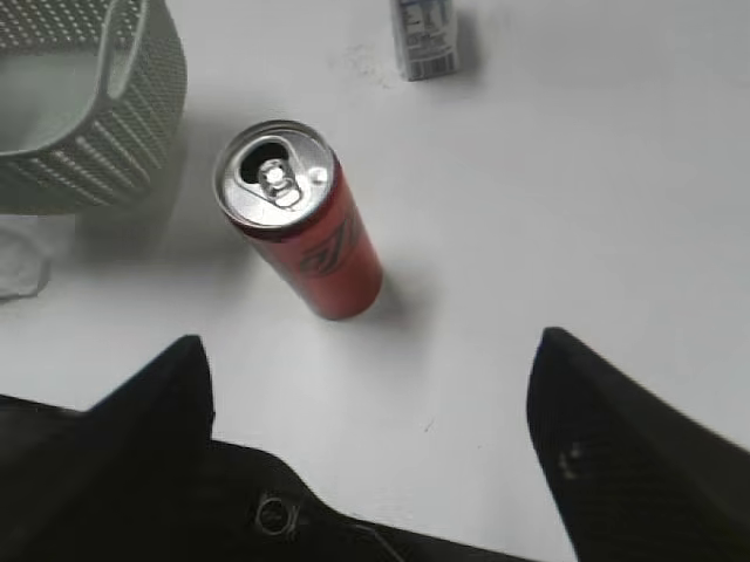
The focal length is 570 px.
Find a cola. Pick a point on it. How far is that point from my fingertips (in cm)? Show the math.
Where the fingertips would meet: at (372, 380), depth ≈ 12.1 cm
Cola: at (311, 221), depth ≈ 26.6 cm
Forward = object depth - fingertip depth = 26.6 - 12.1 = 14.5 cm
Right of the fingertips ≈ -3.0 cm
Down from the fingertips ≈ -4.3 cm
Straight-line distance = sqrt(forward^2 + right^2 + down^2) = sqrt(14.5^2 + (-3.0)^2 + (-4.3)^2) = 15.4 cm
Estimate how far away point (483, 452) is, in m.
0.34
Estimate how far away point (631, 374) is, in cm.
33.9
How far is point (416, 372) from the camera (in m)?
0.36
